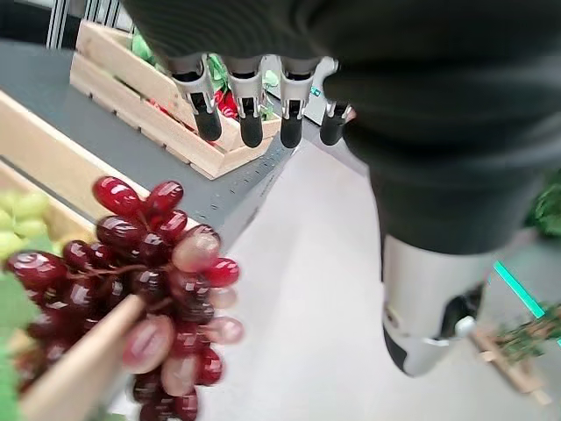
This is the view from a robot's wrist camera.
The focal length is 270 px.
Looking at the surface at (469, 117) and the surface at (422, 323), what sits nearer the lens is the surface at (469, 117).
As the crow flies, the surface at (422, 323) to the surface at (265, 16) is 0.10 m.
Measured point to point, the surface at (400, 70) and the surface at (128, 305) are 0.17 m apart.
Along the camera's viewing axis, the surface at (265, 16) is 0.06 m out.
